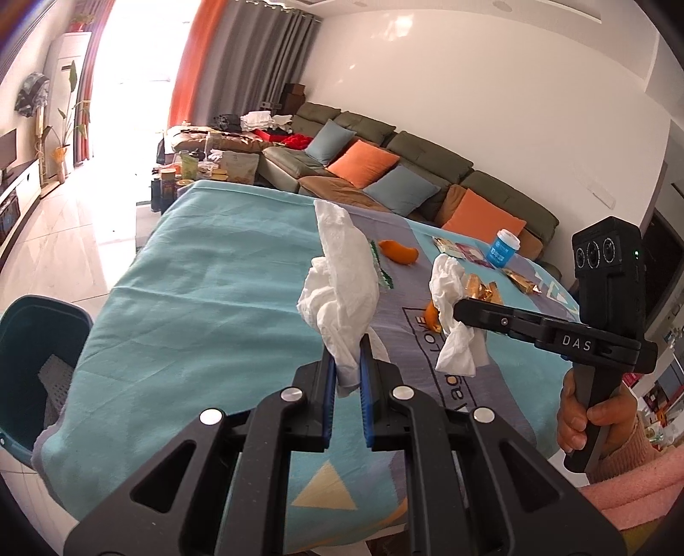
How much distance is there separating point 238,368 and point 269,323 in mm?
53

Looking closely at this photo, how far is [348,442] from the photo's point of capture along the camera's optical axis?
0.513ft

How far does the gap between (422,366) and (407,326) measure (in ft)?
0.189

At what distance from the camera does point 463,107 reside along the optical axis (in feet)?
5.440

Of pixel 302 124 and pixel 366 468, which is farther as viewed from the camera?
pixel 302 124

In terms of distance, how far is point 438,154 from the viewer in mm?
1752

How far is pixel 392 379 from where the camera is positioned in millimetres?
90

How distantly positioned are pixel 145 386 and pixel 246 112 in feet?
12.612

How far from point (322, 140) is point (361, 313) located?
2402 mm

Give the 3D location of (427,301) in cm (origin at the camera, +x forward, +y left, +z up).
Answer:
(34.5, -11.2, -3.7)

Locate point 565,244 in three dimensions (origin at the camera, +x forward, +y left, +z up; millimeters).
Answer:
(1368, -1571, 216)

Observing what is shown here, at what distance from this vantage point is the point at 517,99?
133.8 centimetres

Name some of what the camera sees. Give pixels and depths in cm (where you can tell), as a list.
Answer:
- teal tablecloth (192,308): 19.2 cm
- crumpled white tissue (342,291): 11.3 cm
- blue paper cup (504,247): 53.8 cm
- sofa (430,156): 178.2 cm
- dark teal bin (30,367)
- pink sleeve (641,488)

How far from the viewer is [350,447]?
0.153 m

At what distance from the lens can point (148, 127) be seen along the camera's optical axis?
7.652 ft

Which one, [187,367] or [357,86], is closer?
[187,367]

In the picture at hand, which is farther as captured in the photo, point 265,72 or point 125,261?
point 265,72

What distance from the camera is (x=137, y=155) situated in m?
2.153
